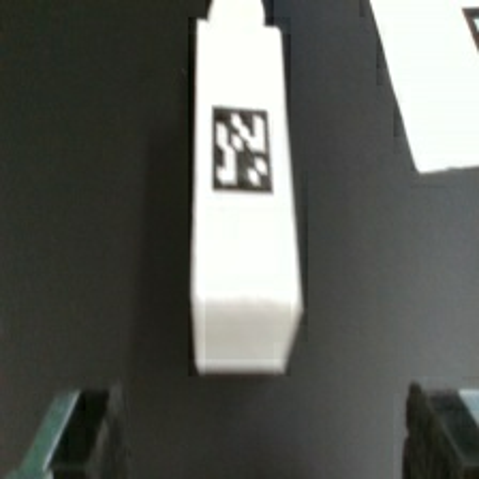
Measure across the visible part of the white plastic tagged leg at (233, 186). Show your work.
Physical span ≈ 3.1 cm
Edge pixels: (195, 186), (291, 186)
Span in the image = 291 − 195 = 96 px
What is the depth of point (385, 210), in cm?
14.5
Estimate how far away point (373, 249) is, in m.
0.139
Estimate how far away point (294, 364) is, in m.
0.123
